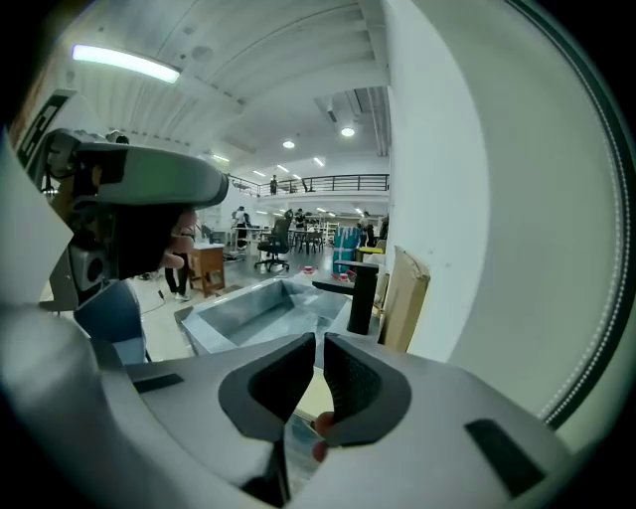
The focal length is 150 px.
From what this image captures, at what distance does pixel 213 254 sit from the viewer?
197.0 cm

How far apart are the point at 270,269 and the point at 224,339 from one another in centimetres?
273.1

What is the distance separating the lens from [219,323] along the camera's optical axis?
16.56 inches

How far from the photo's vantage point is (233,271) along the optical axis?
2622 millimetres

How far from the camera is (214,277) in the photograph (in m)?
2.018

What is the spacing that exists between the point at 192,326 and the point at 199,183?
1.297ft

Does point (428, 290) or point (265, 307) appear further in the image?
point (265, 307)

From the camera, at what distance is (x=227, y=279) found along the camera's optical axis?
2.256 meters

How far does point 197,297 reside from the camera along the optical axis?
1779 millimetres

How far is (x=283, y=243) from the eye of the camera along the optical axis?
2.691m

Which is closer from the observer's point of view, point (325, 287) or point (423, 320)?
point (423, 320)

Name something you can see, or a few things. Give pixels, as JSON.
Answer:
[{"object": "bar", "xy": [310, 395]}]

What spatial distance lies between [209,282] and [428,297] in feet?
8.401

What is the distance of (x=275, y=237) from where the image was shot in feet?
8.986

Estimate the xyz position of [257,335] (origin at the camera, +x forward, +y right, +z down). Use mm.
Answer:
(477, -216, 279)

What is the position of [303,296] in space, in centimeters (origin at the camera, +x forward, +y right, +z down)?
(66.6, -6.8, 18.1)

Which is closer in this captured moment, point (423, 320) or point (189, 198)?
point (189, 198)

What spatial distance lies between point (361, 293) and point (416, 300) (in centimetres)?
16.1
